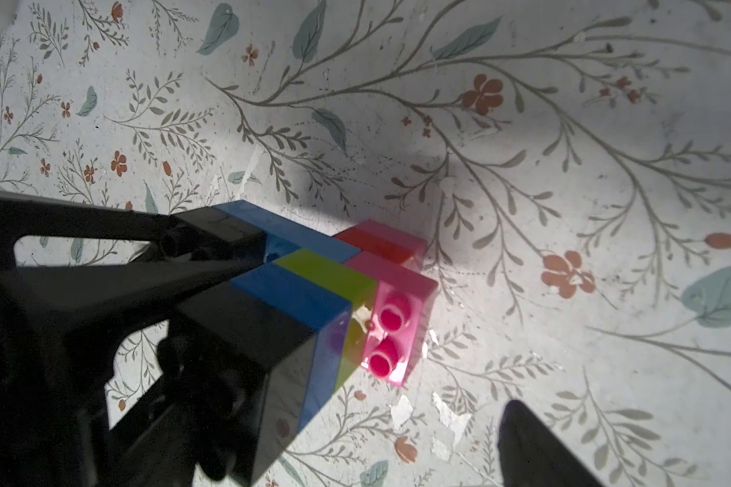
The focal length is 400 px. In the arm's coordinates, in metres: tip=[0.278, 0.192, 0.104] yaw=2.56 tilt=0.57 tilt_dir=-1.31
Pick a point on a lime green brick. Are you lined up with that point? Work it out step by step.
Lime green brick: at (329, 275)
Spot straight below the gripper: (414, 341)
Offset right in the picture: about -0.024 m
Offset up in the picture: about 0.022 m
Picture right, in the arm's axes = (cos(yaw), sin(yaw)) = (cos(2.56), sin(2.56)) = (-0.836, 0.549)
Picture up, in the arm's axes = (-sin(yaw), cos(yaw)) = (-0.549, -0.836)
Move = offset right * picture right + offset up * picture up = -0.024 * (-0.836, 0.549) + 0.022 * (-0.549, -0.836) = (0.008, -0.032) m
Goal = tip + move = (0.278, 0.192) + (0.008, -0.032) = (0.286, 0.160) m
Distance to move = sqrt(0.008^2 + (-0.032)^2) = 0.033 m
Lined up (within 0.02 m)? 0.033 >= 0.02, so no
